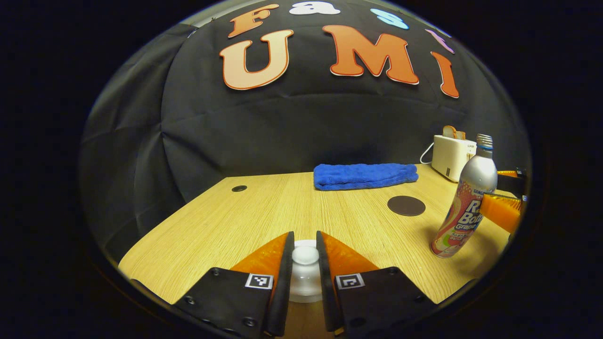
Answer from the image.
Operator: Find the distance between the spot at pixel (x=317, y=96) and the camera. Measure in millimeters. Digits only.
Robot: 451
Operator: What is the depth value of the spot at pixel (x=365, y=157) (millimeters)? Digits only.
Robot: 534
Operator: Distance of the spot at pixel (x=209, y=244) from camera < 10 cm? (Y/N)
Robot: N
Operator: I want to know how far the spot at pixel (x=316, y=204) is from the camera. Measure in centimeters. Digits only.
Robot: 36.6
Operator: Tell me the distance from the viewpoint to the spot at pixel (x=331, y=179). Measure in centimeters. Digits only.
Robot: 44.1
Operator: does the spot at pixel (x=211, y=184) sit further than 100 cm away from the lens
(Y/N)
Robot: N
